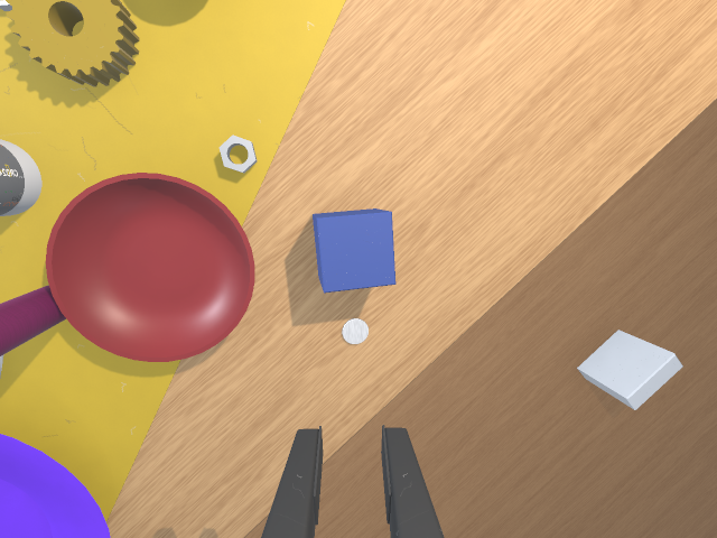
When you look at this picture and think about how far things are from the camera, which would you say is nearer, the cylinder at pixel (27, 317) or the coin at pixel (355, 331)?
The cylinder
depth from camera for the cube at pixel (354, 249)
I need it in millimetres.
220 millimeters
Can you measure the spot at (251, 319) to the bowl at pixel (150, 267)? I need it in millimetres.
72 millimeters
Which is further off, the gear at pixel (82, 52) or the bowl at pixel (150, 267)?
The bowl
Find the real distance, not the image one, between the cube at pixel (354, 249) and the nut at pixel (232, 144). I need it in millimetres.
97 millimeters
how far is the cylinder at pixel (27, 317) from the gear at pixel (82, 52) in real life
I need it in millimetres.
140 millimeters
